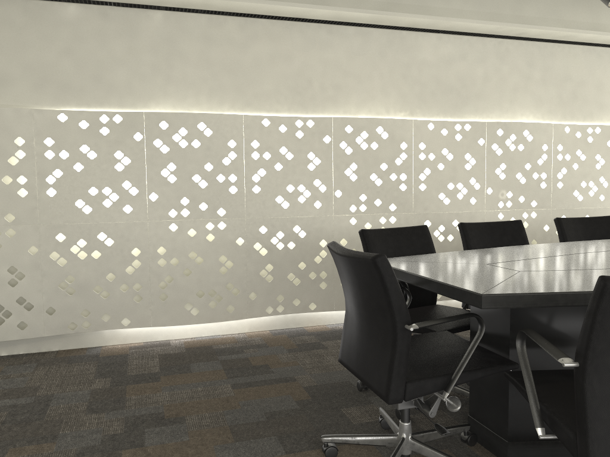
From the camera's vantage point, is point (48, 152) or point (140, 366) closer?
point (140, 366)

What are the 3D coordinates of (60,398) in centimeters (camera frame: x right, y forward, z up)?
(-112, 242, -78)

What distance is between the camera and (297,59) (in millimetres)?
3453

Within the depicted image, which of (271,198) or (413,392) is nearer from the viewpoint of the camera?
(413,392)

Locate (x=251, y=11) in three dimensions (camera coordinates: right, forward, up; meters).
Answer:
(-0.32, 3.21, 1.32)

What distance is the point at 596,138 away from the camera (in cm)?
416

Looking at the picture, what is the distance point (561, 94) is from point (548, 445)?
3133 millimetres

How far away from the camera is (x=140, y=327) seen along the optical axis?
323 centimetres

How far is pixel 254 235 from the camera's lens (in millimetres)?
3382

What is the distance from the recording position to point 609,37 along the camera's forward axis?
3899 mm

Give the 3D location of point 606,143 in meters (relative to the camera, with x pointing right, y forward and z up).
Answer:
(2.39, 4.19, 0.67)

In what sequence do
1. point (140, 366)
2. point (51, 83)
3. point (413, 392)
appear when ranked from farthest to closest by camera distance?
point (51, 83)
point (140, 366)
point (413, 392)

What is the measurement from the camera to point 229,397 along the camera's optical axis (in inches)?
94.7

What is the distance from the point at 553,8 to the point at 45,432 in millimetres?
4284

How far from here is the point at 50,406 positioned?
2.33 metres

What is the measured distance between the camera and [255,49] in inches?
133

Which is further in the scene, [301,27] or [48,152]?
[301,27]

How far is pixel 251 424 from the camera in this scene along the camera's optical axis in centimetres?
212

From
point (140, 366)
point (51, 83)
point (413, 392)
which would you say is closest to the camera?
point (413, 392)

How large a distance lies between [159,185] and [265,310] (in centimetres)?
107

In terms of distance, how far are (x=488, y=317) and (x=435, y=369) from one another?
14.2 inches

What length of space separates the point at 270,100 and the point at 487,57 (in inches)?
66.2

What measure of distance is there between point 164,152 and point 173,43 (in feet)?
2.18
